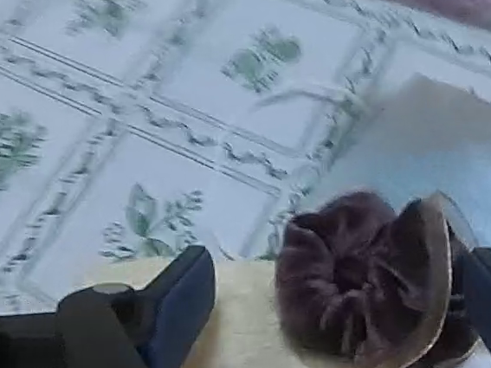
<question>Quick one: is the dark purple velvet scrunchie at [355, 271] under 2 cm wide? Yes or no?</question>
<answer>no</answer>
